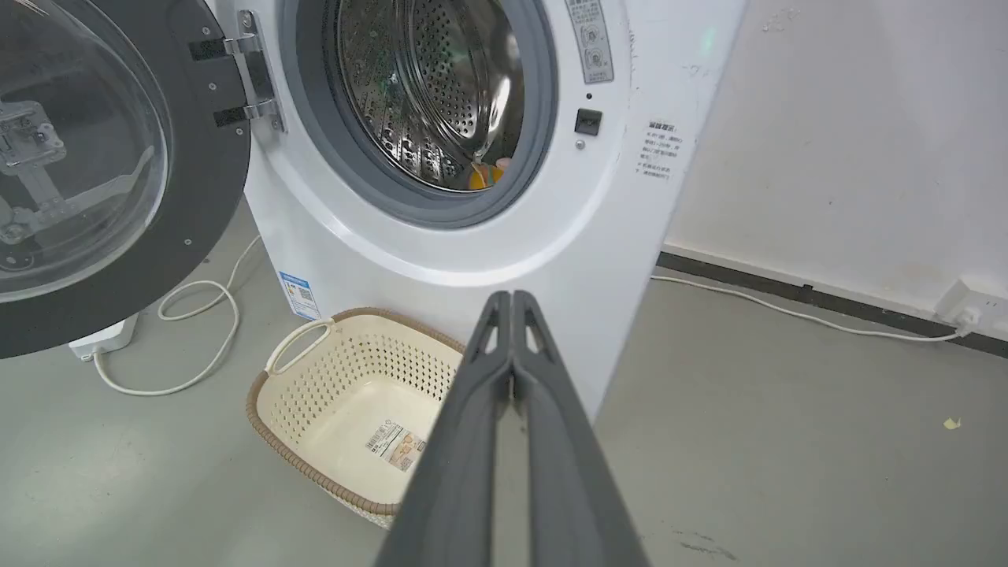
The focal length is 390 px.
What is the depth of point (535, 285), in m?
0.474
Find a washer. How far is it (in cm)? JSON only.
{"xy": [450, 138], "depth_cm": 83.9}
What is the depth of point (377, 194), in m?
0.519
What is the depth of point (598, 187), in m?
0.387
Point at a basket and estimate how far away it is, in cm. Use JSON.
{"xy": [344, 406], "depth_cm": 64.7}
